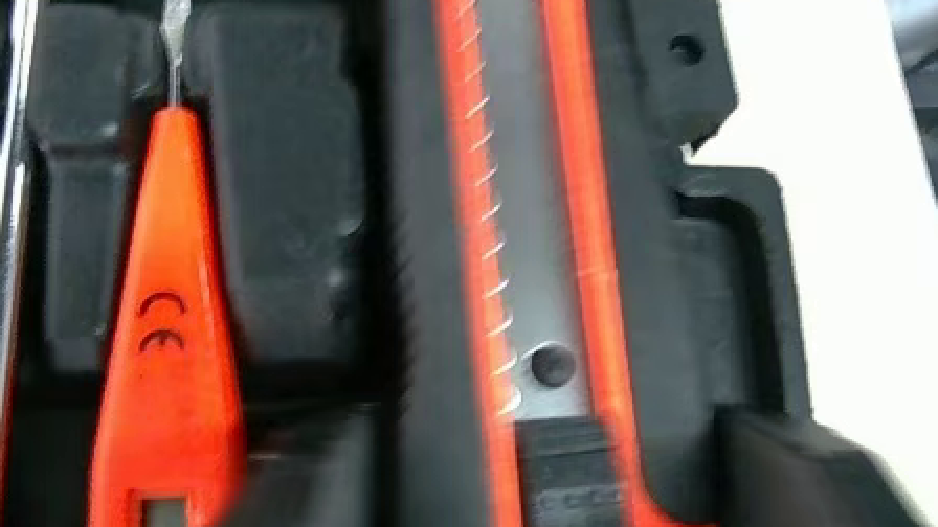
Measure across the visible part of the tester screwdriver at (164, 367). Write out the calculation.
True span ≈ 1.4 cm
Opposite edges: (110, 364), (236, 371)
Span in the image = √((236 - 110)² + (371 - 364)²) = 126 px
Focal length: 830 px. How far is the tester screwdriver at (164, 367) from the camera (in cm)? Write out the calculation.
Distance from the camera = focal length · true span / span in the image = 830 · 1.4 / 126 = 9.2 cm
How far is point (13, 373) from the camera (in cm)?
9.9
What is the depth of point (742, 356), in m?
0.104
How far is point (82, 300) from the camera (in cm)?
10.0
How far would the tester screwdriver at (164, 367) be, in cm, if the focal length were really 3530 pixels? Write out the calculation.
Distance from the camera = focal length · true span / span in the image = 3530 · 1.4 / 126 = 39.2 cm
